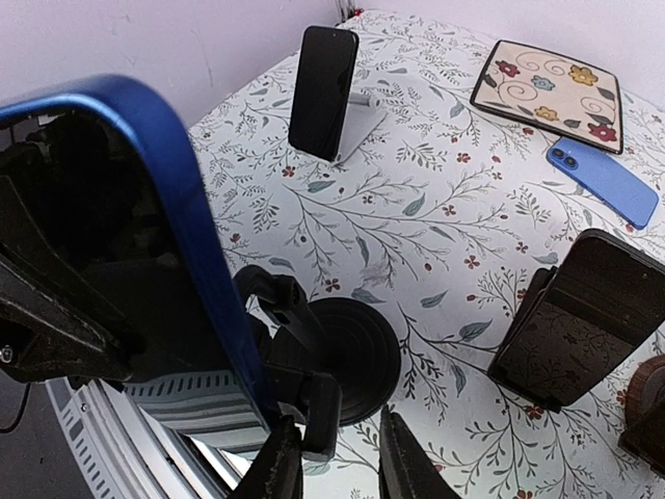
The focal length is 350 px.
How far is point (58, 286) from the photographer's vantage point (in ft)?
0.21

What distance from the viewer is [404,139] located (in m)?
0.41

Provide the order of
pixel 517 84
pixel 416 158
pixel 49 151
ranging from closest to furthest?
pixel 49 151 → pixel 416 158 → pixel 517 84

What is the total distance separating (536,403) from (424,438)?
0.314 feet

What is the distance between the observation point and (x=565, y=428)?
8.56 inches

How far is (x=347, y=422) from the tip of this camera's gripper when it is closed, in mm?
183

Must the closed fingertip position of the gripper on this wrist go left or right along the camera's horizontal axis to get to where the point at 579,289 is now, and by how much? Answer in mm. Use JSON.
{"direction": "right", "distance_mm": 133}

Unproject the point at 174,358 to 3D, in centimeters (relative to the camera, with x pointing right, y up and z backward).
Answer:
(-3.4, -2.4, -6.8)

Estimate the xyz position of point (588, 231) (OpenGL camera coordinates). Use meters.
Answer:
(0.127, 0.008, -0.145)

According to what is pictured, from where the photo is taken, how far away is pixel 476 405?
0.25 m

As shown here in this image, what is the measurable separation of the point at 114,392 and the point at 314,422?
0.34 meters

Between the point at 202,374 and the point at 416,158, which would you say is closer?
the point at 202,374

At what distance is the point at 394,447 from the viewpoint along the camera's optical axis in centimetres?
7.4

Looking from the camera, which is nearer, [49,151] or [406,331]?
[49,151]

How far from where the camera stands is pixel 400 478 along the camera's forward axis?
0.07 m

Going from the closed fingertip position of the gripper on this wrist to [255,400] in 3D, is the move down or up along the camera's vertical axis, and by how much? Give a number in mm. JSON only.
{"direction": "up", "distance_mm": 19}

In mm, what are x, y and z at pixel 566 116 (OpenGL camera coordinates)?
(305, 171, -373)

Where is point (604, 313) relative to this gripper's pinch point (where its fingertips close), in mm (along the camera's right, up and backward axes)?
(149, 16, -62)

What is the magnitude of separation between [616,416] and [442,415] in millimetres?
159

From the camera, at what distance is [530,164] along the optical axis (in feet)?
1.17

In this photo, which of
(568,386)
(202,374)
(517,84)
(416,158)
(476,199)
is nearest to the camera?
(202,374)

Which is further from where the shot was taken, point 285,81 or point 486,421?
point 285,81

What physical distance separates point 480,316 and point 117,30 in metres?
0.61

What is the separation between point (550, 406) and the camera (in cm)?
22.3

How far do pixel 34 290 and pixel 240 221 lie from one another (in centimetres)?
33.3

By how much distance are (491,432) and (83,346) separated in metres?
0.28

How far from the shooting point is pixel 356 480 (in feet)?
0.77
